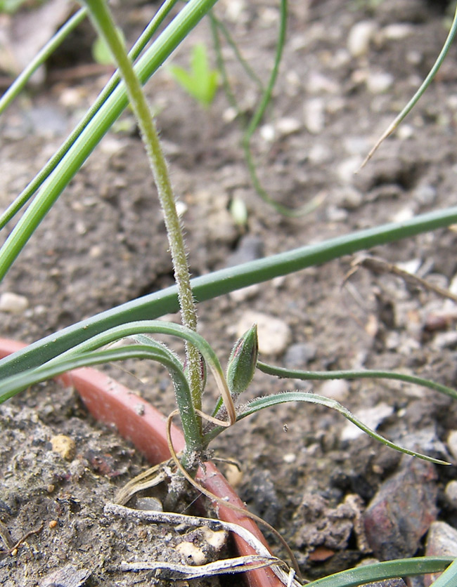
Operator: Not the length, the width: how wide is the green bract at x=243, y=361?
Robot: The span of the green bract at x=243, y=361 from edge to edge is 6 millimetres.
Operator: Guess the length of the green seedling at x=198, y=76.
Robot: The span of the green seedling at x=198, y=76 along its longest direction is 27 millimetres.
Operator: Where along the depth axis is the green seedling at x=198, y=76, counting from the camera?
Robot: By my estimate, the green seedling at x=198, y=76 is 351 millimetres from the camera.
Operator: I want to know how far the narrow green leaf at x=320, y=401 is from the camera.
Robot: Looking through the camera, the narrow green leaf at x=320, y=401 is about 177 millimetres away.
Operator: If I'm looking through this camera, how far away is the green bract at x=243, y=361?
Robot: The green bract at x=243, y=361 has a depth from the camera of 180 millimetres.
